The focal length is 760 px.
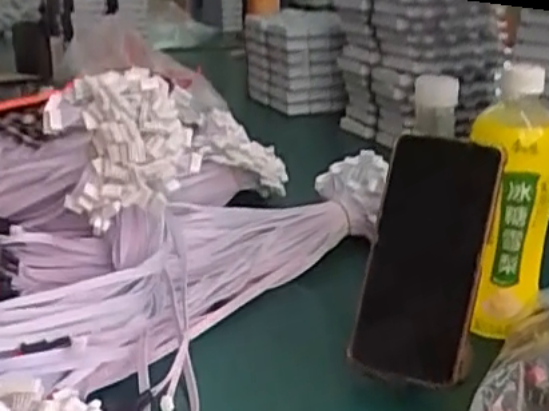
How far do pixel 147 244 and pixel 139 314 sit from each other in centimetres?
6.8

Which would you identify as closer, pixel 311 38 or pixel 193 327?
pixel 193 327

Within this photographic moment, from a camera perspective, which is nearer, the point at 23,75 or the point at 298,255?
the point at 298,255

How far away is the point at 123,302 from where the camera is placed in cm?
51.5

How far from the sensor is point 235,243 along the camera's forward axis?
2.160 feet

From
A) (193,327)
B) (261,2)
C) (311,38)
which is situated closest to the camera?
(193,327)

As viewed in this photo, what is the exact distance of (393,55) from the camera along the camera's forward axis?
0.92 meters

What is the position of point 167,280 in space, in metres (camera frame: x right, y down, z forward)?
(-0.083, 0.059, 0.600)

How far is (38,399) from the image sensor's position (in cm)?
37.3

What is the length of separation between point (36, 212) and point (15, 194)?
24 mm

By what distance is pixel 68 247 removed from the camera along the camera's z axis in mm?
583

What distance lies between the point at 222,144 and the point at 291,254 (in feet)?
0.84

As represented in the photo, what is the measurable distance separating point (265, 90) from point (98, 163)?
86.6cm

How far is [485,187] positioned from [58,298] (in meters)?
0.29

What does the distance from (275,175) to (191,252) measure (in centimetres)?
23.6

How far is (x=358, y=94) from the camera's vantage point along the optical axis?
107.7 centimetres

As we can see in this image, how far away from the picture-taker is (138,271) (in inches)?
21.23

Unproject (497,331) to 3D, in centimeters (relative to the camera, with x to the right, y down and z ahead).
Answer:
(16.9, 9.5, 57.2)

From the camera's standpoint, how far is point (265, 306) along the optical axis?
0.64m

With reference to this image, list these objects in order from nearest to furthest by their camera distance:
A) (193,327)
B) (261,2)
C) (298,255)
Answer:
(193,327) < (298,255) < (261,2)

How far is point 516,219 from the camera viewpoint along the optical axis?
53.4 centimetres

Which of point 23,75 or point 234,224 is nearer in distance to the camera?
point 234,224

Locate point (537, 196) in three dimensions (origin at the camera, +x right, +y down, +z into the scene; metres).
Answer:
(0.184, -0.006, 0.528)
